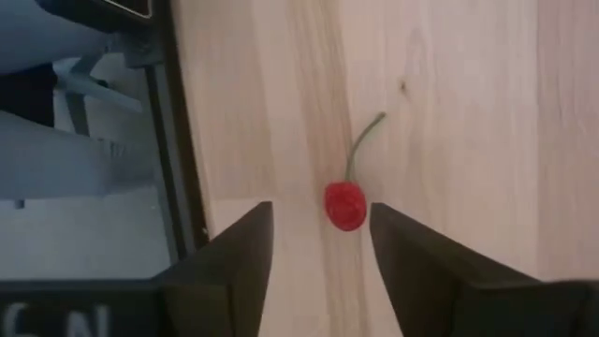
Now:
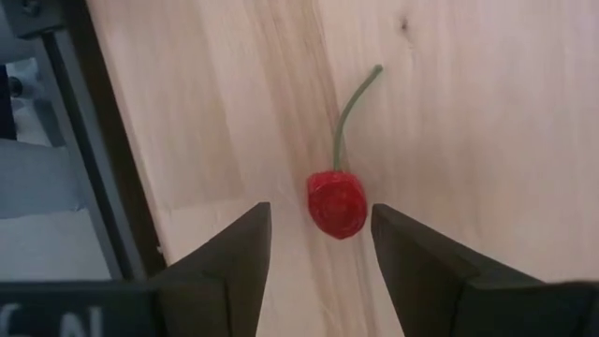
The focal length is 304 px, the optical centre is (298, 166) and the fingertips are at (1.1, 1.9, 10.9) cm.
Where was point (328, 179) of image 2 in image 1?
[340, 188]
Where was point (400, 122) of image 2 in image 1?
[394, 151]
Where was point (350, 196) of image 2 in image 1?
[356, 200]
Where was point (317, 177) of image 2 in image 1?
[333, 186]
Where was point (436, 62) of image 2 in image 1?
[423, 113]
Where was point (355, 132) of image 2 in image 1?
[362, 156]
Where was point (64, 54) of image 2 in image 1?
[159, 82]
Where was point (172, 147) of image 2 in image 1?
[227, 156]
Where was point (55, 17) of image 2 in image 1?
[158, 56]
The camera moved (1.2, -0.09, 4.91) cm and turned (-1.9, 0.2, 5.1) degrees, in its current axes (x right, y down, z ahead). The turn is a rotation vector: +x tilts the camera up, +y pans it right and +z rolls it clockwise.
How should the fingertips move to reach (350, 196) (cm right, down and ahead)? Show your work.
In image 1: (356, 200)
Lens distortion: small
Without the rotation = (356, 200) rotated by (1.9, -0.2, -5.1) degrees = (357, 185)
Disparity in y = 185 - 196 = -11 px
Pixels from centre = 185 - 166 = 19 px
Depth = (focal length × move down - pixels from centre × move ahead) / disparity = (304 × (-0.09) - 19 × 4.91) / (-11) = (-27.36 - 93.29) / (-11) = -120.65 / (-11) = 11.0 cm
Right of the camera = (x - centre x) × depth / focal length = (350 - 298) × 11.0 / 304 = 1.9 cm
Down from the camera = (y - centre y) × depth / focal length = (196 - 166) × 11.0 / 304 = 1.1 cm
Offset = (right, down, depth) - fingertips = (1.9, 1.1, 11.0) - (1.1, 1.9, 10.9) = (0.8, -0.8, 0.1) cm
Would the fingertips close on that exact spot? yes
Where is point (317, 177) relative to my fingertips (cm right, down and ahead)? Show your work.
In image 1: (333, 186)
Lens distortion: small
Without the rotation = (333, 186) rotated by (1.9, -0.2, -5.1) degrees = (333, 173)
Disparity in x = 333 - 317 = 16 px
Pixels from centre = 333 - 298 = 35 px
Depth = (focal length × move right - pixels from centre × move ahead) / disparity = (304 × 1.2 - 35 × 4.91) / 16 = (364.8 - 171.85) / 16 = 192.95 / 16 = 12.1 cm
Right of the camera = (x - centre x) × depth / focal length = (317 - 298) × 12.1 / 304 = 0.8 cm
Down from the camera = (y - centre y) × depth / focal length = (177 - 166) × 12.1 / 304 = 0.4 cm
Offset = (right, down, depth) - fingertips = (0.8, 0.4, 12.1) - (1.1, 1.9, 10.9) = (-0.3, -1.5, 1.2) cm
Would the fingertips close on that exact spot? no
